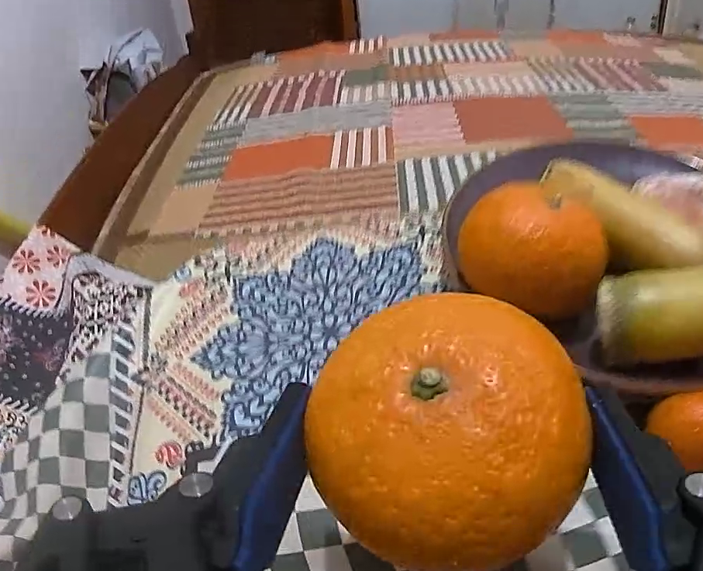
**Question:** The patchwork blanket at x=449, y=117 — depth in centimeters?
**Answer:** 75.1 centimeters

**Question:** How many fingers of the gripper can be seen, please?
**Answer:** Two gripper fingers can be seen.

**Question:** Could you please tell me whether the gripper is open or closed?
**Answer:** Closed on an object

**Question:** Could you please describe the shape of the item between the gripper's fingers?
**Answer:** Round, like a ball

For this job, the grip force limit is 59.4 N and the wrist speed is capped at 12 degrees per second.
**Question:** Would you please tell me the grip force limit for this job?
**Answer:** The grip force limit is 59.4 N.

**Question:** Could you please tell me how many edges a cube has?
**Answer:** Twelve edges

